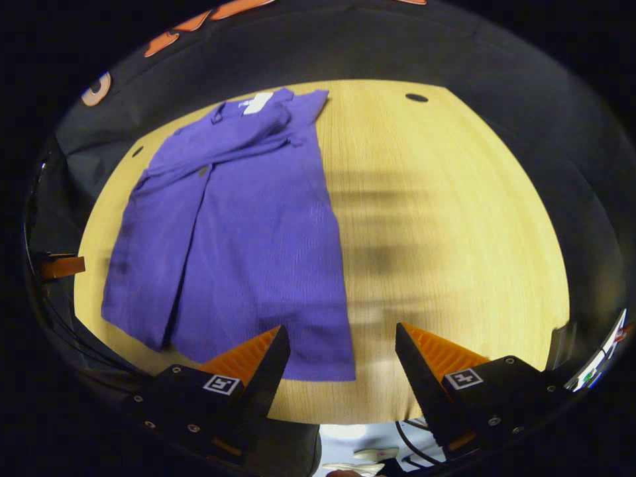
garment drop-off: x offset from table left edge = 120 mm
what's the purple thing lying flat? It's a piece of clothing that looks like a long-sleeved shirt, partly folded.
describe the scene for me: A purple garment is spread on the left part of a light wood tabletop, with the right part clear. Dark material surrounds the far edge and sides of the table, with some orange lettering or shapes along the top. Two black and orange gripper fingers reach in from the bottom.
Determine the distance from the table @ (439, 218) to the surface at (450, 181). (in centimetres) 7.4
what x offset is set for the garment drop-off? The x offset is 120 mm from the table's left edge.
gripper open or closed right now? It's open, with a clear gap between the two fingers.
